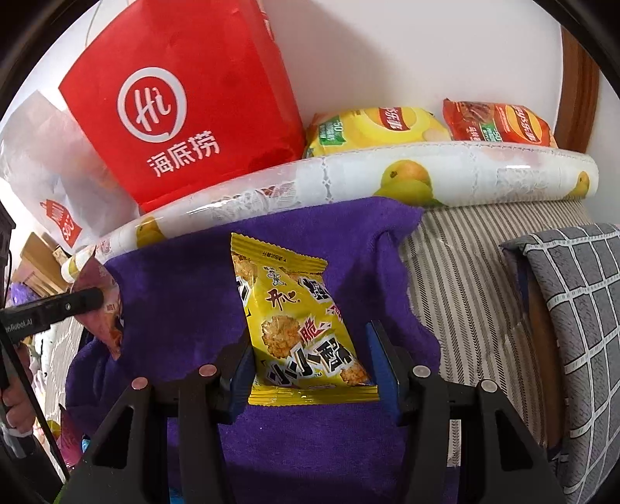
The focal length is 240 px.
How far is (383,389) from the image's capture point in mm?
79

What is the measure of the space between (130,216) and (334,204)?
30.3 centimetres

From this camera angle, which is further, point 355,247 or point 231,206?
point 231,206

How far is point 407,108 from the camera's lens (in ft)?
0.729

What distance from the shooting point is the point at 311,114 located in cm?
27.4

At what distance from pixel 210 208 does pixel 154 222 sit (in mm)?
72

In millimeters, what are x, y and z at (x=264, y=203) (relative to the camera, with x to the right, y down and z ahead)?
(-40, -48, 182)

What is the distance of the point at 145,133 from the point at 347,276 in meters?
0.240

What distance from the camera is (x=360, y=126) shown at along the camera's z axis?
0.710ft

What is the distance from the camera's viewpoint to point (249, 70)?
0.454ft

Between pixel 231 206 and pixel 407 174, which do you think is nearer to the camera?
pixel 407 174

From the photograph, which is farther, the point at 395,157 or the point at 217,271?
the point at 217,271

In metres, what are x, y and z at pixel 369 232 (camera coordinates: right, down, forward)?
(0.037, -0.021, 0.156)

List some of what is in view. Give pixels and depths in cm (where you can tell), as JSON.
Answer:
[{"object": "orange chip bag", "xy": [500, 124]}, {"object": "purple towel", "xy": [174, 279], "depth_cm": 21.0}, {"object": "yellow chip bag", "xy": [371, 128], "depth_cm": 21.4}, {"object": "yellow packet", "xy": [298, 321], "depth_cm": 9.5}]

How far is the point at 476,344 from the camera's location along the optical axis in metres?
0.127

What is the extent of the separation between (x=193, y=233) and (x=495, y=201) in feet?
0.937

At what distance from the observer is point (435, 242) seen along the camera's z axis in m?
0.181

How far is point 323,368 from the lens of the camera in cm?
9.1
